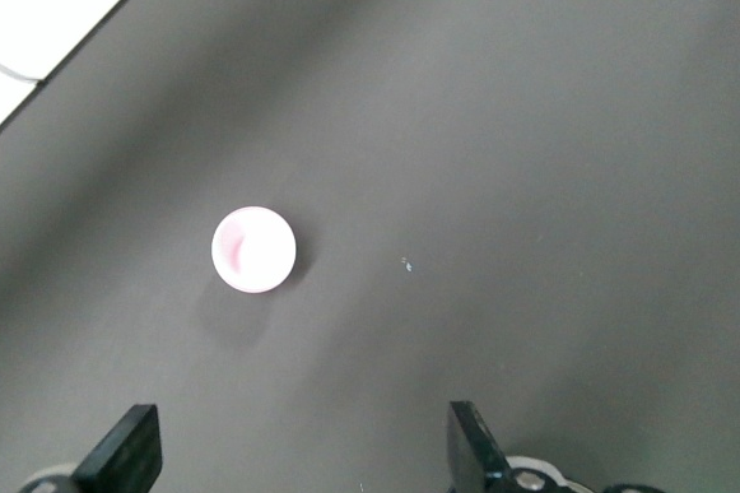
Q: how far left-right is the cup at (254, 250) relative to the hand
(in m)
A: 0.071 meters left
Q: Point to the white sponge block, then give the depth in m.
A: I don't see a white sponge block.
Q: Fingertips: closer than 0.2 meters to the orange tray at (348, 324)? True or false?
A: I can't find the orange tray in this picture.
